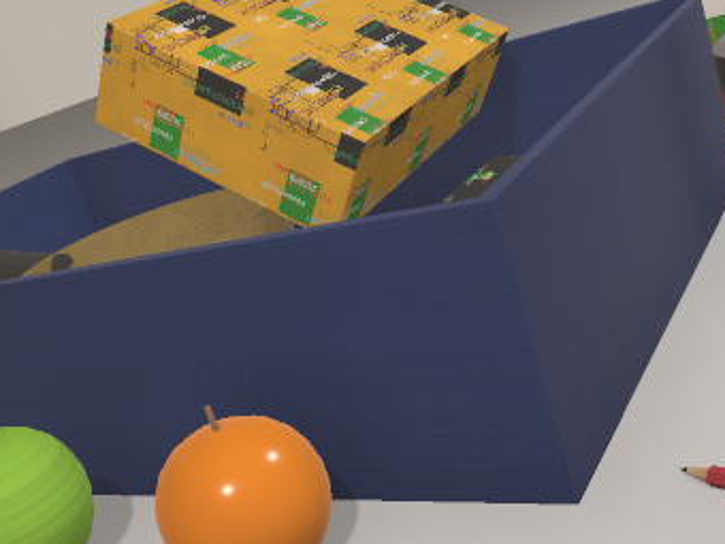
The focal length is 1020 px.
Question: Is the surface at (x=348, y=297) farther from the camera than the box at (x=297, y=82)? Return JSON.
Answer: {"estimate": false}

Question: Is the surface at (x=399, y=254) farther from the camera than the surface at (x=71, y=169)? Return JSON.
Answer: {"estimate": false}

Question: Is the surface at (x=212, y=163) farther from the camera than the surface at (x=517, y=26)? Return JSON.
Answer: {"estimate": false}

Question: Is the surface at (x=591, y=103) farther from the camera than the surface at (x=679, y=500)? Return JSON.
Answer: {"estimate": true}

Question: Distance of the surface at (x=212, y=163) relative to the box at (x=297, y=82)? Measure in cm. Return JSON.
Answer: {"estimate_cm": 6.6}

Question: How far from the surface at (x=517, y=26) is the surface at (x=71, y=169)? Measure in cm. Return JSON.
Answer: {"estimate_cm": 112.4}

